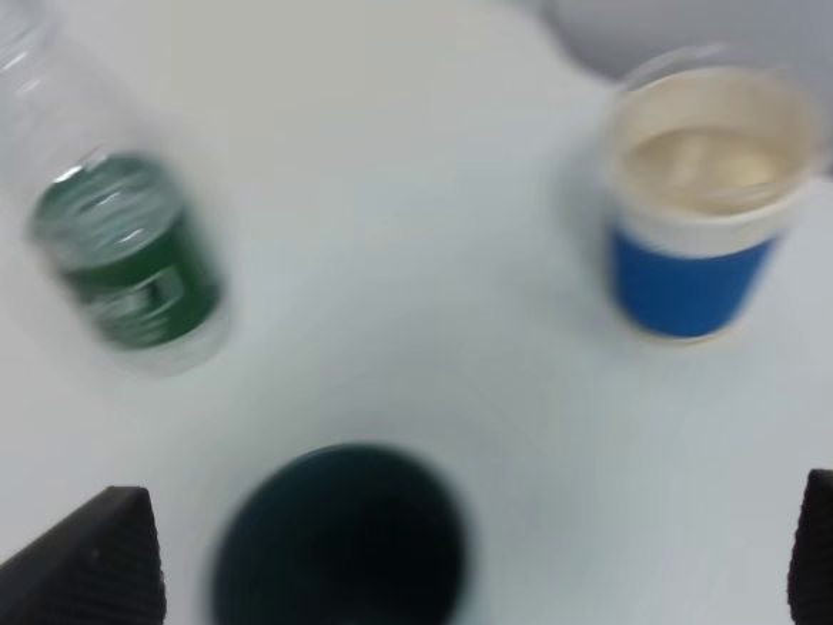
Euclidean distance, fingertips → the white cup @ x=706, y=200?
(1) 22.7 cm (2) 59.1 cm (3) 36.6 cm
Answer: 1
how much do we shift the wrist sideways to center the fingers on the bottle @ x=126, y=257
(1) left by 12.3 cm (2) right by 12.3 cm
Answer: 1
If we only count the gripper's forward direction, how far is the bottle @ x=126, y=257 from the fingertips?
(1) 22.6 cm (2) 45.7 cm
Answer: 1
